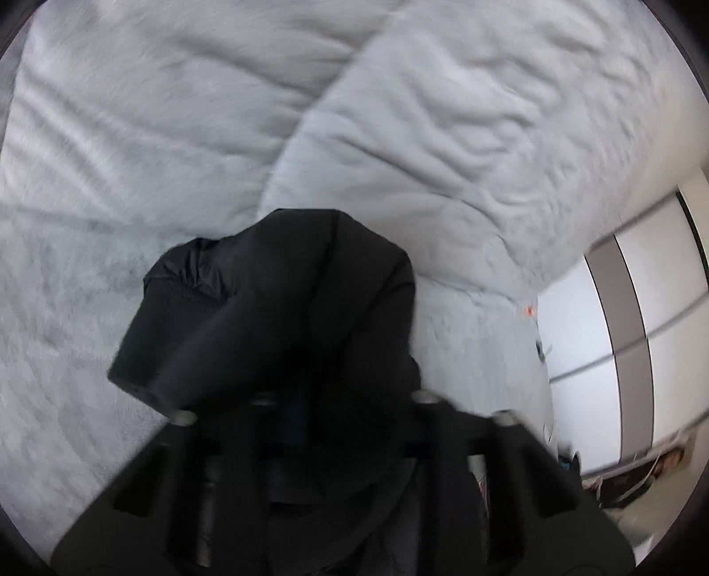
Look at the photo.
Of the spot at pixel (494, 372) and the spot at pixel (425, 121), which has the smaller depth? The spot at pixel (425, 121).
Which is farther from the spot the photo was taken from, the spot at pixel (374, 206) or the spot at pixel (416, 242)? The spot at pixel (416, 242), by depth.
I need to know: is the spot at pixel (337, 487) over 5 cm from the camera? yep
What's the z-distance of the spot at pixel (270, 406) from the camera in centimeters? Around 7.8 cm.
